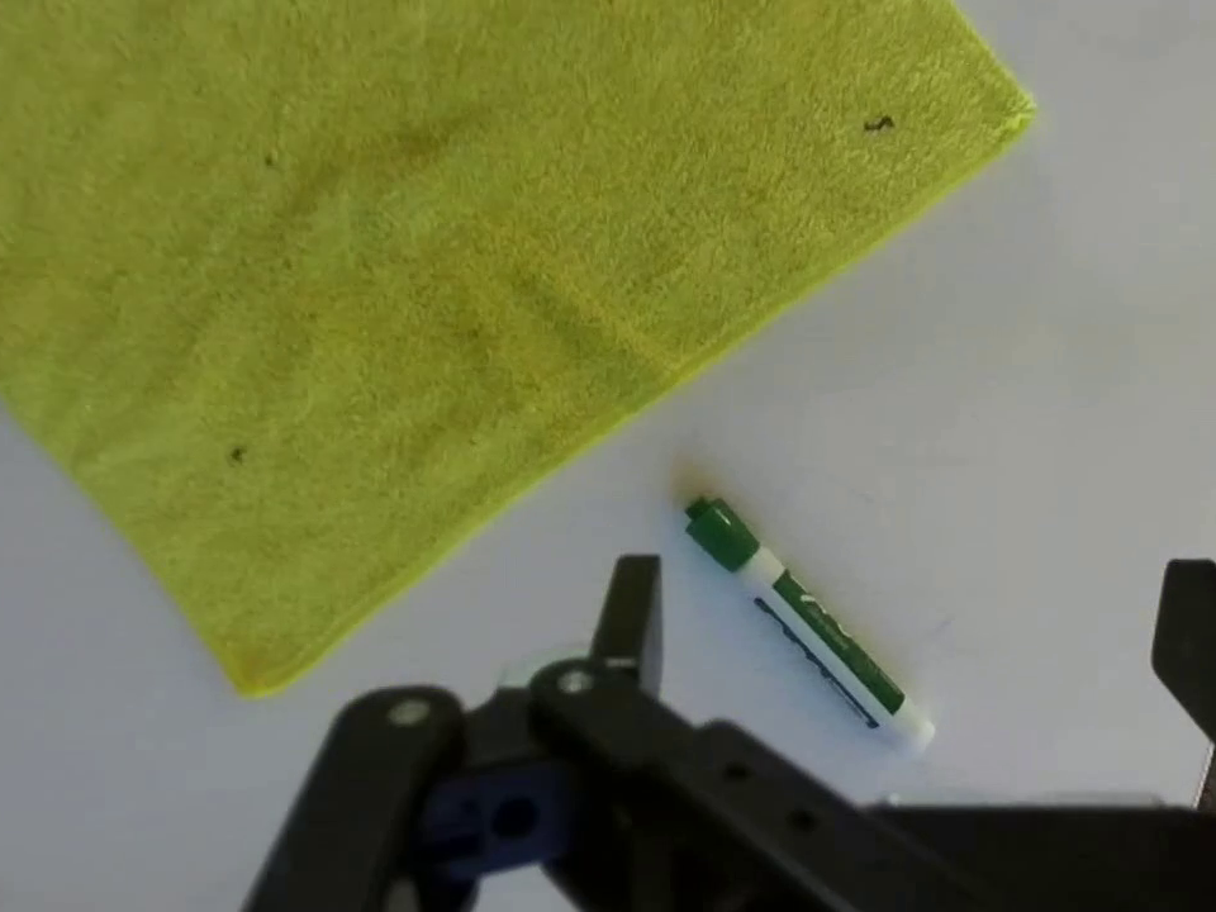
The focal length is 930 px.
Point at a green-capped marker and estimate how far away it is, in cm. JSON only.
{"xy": [820, 636], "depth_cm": 33.5}
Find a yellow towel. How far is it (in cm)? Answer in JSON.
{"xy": [428, 280], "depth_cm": 34.3}
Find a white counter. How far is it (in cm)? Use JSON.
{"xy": [1064, 369], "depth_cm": 33.6}
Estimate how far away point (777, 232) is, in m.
0.334
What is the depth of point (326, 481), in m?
0.356
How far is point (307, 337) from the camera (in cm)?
34.9
